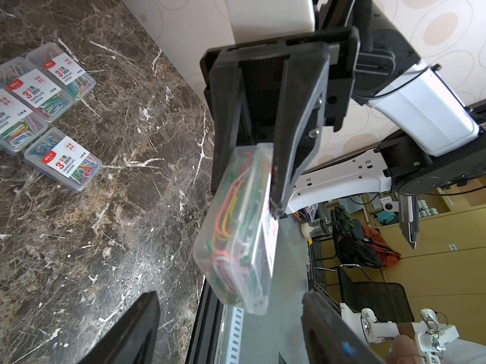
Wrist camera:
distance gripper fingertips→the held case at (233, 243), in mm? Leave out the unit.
35

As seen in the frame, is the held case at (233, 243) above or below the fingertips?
above

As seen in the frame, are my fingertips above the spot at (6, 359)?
yes

